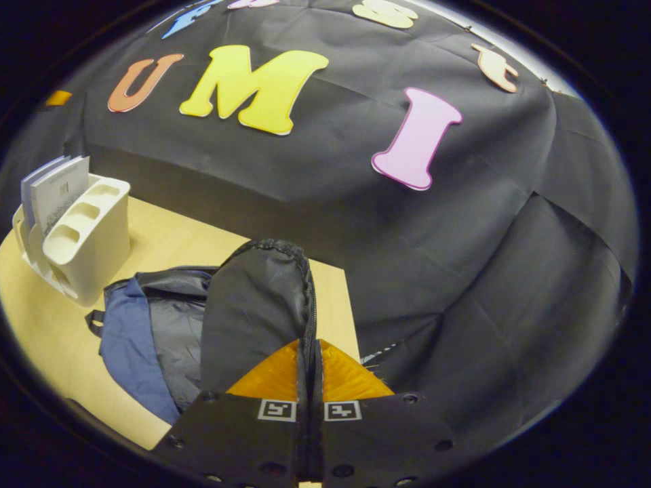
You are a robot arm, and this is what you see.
[request] Compare the schoolbag @ (258, 305) with the point at (248, 142): which one is closer to the camera?
[reply] The schoolbag @ (258, 305)
[request] Estimate how far from the lens the point at (215, 110) is.
[reply] About 45.7 cm
[request] The point at (390, 286) or the point at (222, 254), farther from camera?
[reply] The point at (390, 286)
[request] Quick one: depth of the point at (466, 204)?
[reply] About 56.7 cm
[request] What distance separates the point at (468, 387) from the camera?
[reply] About 47.1 cm
